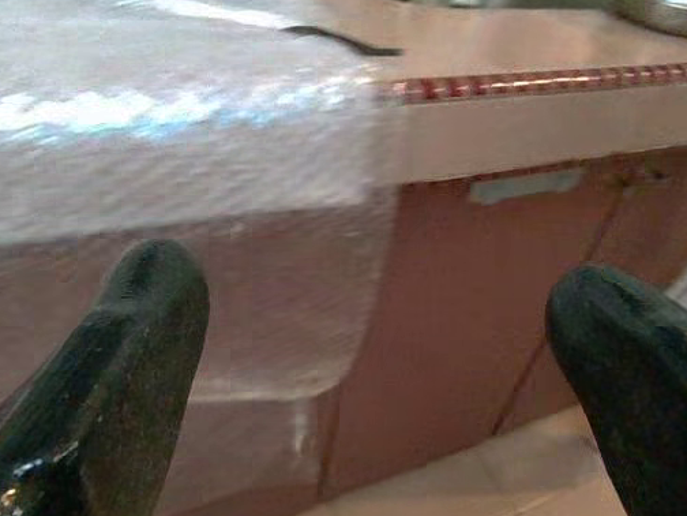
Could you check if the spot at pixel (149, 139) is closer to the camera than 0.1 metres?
Nope.
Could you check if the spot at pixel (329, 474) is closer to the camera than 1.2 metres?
Yep.
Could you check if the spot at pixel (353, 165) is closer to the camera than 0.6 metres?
Yep.
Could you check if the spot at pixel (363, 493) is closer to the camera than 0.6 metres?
Nope.
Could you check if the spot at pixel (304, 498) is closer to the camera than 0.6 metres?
Nope.
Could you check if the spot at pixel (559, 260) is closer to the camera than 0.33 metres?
Nope.
